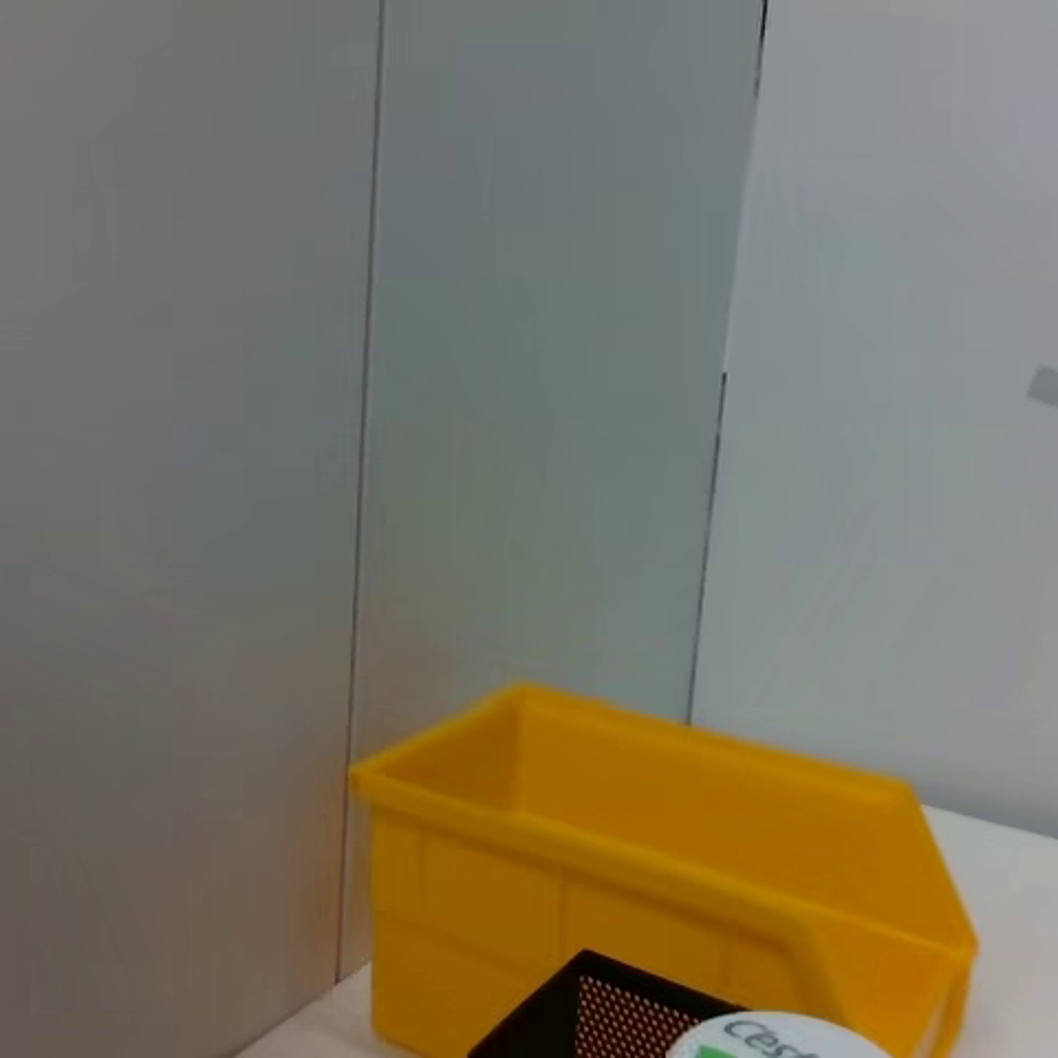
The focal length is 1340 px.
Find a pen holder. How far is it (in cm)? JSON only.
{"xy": [598, 1019], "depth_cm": 42.2}
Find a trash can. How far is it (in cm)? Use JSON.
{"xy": [651, 882], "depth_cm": 46.1}
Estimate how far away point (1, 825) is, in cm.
42.0
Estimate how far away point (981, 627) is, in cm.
82.9
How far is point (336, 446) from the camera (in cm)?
53.3
